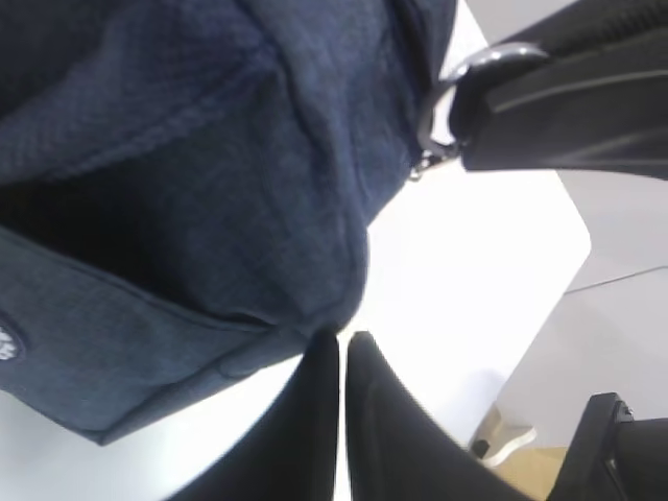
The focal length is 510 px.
How much farther into the scene does point (367, 386) lie than point (475, 482), in cm? ~2.7 cm
How much farther into the scene does point (306, 381) lie than point (363, 475), in cm? ~2.3 cm
Judging from the image, how far is point (379, 380) from point (292, 421), in cm? ~2.0 cm
Need depth of point (313, 397) from the camera. I need it in cm. ~8.7 cm
Distance, point (475, 482) to point (313, 397), in cm? ~3.1 cm
